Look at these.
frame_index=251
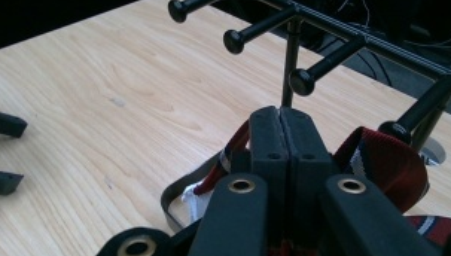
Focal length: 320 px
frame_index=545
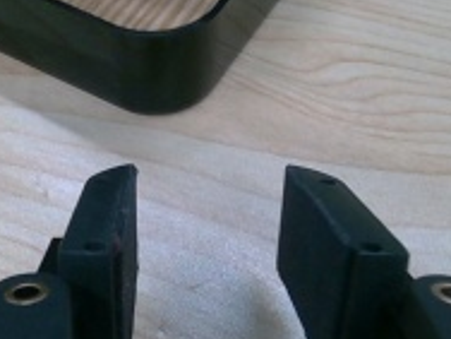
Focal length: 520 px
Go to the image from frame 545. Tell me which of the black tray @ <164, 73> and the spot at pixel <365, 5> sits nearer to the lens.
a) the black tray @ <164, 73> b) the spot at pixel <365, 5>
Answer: a
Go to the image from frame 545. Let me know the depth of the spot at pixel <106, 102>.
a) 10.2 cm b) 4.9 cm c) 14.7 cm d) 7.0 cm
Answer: c
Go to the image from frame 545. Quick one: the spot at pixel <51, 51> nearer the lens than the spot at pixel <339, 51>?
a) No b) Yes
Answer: b
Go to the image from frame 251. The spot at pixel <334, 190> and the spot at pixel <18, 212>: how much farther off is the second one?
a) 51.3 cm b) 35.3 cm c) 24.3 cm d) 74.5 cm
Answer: c
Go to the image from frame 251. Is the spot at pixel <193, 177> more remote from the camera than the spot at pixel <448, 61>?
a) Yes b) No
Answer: b
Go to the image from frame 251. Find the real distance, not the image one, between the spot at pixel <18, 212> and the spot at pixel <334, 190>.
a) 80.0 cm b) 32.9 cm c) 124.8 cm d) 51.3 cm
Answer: b
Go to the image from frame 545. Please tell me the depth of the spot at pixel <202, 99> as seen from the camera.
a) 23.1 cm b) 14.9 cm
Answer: b
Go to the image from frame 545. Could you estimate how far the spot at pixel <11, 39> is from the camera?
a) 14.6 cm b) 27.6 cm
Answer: a
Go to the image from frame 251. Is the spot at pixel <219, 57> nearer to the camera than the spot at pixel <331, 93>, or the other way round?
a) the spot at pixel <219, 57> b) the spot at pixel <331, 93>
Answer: b
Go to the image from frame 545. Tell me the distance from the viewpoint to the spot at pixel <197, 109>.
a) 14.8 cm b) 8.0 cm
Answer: a
